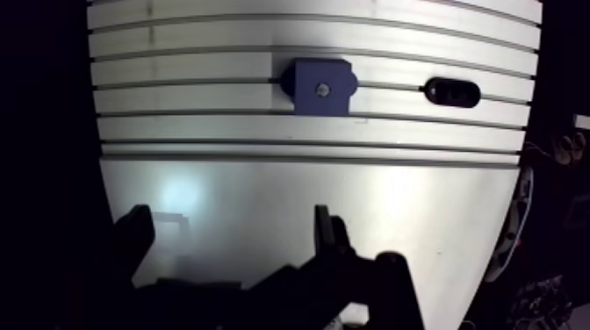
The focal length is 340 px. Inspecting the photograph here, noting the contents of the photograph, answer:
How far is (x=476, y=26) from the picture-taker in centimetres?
45.4

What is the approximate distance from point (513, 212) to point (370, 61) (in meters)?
0.433

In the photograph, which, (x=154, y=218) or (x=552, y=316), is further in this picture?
(x=552, y=316)

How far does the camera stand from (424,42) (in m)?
0.470

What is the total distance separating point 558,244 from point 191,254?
8.215ft

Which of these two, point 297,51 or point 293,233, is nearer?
point 297,51

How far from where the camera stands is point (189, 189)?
1.851 ft

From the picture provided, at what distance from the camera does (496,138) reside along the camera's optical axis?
0.534 meters

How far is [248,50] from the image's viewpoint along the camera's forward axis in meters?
0.485

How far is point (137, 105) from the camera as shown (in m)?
0.513

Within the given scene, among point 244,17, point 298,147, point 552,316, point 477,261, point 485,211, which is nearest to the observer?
point 244,17

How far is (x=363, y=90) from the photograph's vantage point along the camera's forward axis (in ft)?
1.660

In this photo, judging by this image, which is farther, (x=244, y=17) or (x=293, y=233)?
(x=293, y=233)

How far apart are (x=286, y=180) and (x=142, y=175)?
0.834 feet

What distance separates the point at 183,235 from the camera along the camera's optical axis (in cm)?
60.6

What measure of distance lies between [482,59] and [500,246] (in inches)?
15.82

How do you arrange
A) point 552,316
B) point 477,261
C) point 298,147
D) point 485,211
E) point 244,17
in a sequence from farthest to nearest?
point 552,316
point 477,261
point 485,211
point 298,147
point 244,17

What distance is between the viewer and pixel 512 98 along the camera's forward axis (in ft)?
1.670

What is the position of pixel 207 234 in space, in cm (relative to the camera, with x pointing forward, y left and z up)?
(60.4, 15.5, -11.2)

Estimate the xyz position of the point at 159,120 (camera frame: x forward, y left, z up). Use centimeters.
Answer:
(52.6, 22.0, 8.9)

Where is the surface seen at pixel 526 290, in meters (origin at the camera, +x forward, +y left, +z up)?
(1.913, -1.717, -0.849)

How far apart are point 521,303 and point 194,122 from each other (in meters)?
2.488

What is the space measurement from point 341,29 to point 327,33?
24mm
